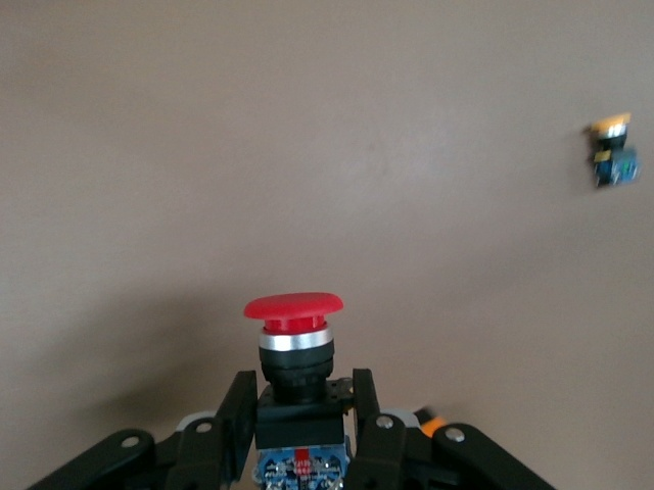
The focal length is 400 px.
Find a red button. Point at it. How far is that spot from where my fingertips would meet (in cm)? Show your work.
Where the fingertips would meet: at (303, 390), depth: about 16.4 cm
Red button: at (293, 313), depth: about 14.5 cm
Ahead = object depth - fingertip depth = 14.5 - 16.4 = -1.9 cm
Right of the fingertips: about -0.2 cm
Down from the fingertips: about -3.5 cm
Distance = sqrt(ahead^2 + right^2 + down^2) = sqrt((-1.9)^2 + (-0.2)^2 + (-3.5)^2) = 4.0 cm
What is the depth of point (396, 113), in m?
0.457
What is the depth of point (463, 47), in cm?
46.4
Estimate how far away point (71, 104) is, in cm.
41.4
